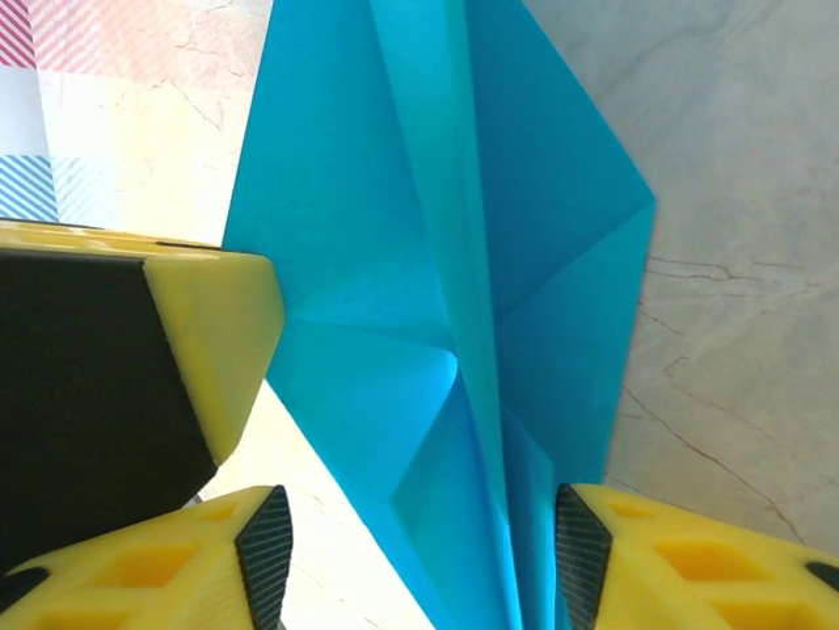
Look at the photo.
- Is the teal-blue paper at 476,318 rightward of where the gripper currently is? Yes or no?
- Yes
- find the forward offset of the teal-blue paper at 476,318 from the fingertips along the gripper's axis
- 0.9in
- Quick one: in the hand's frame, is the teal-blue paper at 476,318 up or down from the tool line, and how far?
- 1.1in up
